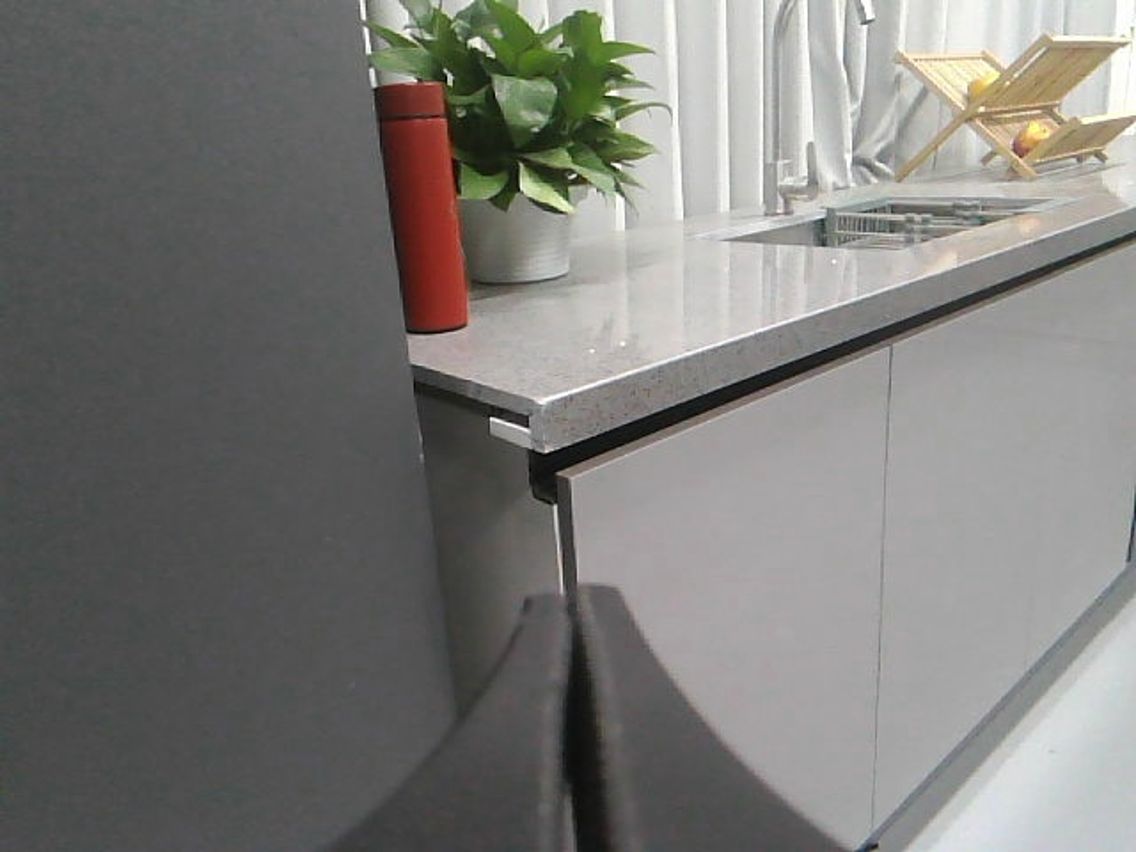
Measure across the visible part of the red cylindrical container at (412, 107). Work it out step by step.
Actual span ≈ 23.2 cm
Edge pixels: (408, 84), (439, 330)
Span in pixels = √((439 − 408)² + (330 − 84)²) = 248 px
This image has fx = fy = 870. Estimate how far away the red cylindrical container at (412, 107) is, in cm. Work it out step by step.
Depth = focal length × actual span ÷ span in pixels = 870 × 23.2 ÷ 248 = 81.4 cm
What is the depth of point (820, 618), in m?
0.991
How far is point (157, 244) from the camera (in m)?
0.459
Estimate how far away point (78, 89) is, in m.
0.417
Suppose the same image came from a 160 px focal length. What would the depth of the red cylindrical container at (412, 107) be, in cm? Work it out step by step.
Depth = focal length × actual span ÷ span in pixels = 160 × 23.2 ÷ 248 = 15.0 cm
